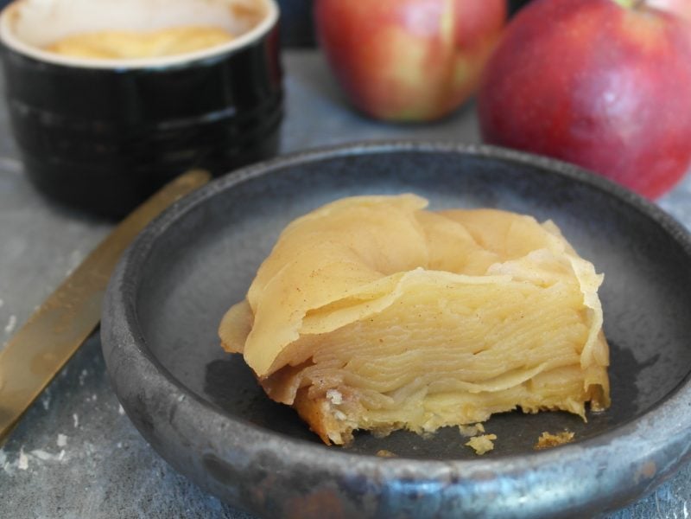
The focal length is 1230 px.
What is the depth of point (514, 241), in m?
0.313
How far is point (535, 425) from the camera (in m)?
0.298
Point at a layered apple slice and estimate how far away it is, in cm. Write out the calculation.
Position in the image: (420, 319)
Edge pixels: (226, 316), (599, 323)
Span in the image = sqrt((599 - 226)**2 + (323 - 316)**2) = 373 px
True span ~ 9.0 cm
Distance = focal length * true span / span in the image = 1230 * 9.0 / 373 = 29.7 cm
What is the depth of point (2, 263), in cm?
38.6
